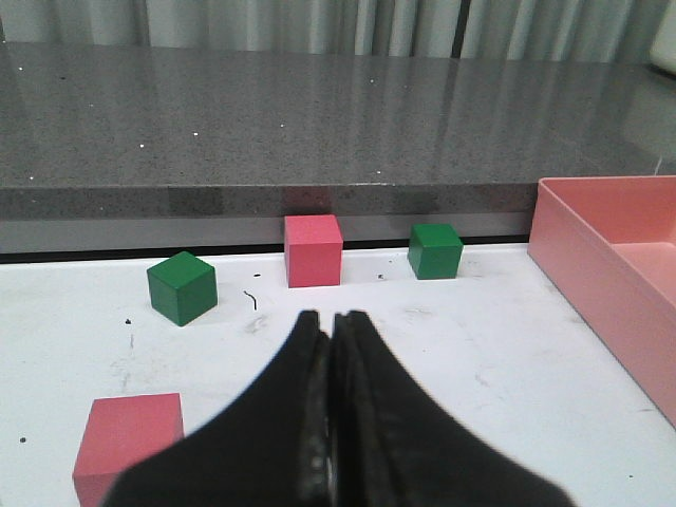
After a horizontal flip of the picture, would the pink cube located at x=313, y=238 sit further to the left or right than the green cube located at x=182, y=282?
left

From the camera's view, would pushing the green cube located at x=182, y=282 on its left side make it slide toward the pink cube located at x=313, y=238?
yes

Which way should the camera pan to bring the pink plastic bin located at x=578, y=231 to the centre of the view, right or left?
right

